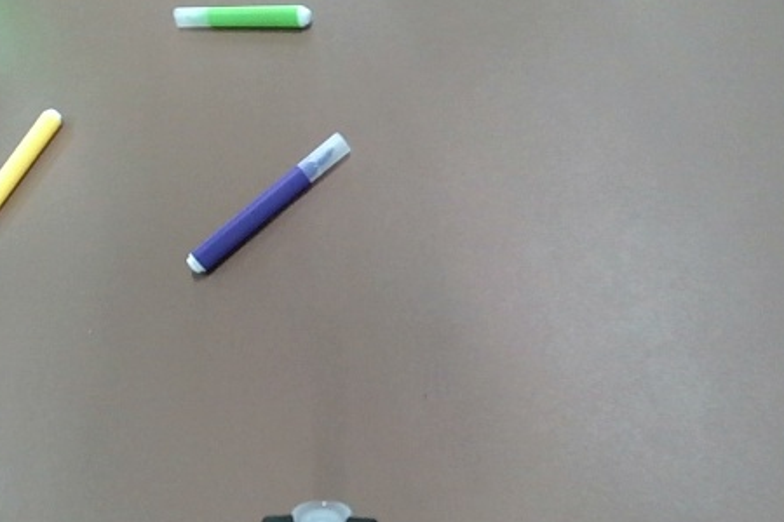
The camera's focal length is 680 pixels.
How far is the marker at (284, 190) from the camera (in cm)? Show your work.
Real span ≈ 13.3 cm
Endpoints: (191, 270), (344, 140)
Span in the image = √((344 − 191)² + (270 − 140)²) = 201 px
Depth = focal length × real span / span in the image = 680 × 13.3 / 201 = 45.0 cm
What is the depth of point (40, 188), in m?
0.54
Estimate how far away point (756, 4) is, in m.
0.41
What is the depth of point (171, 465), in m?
0.39
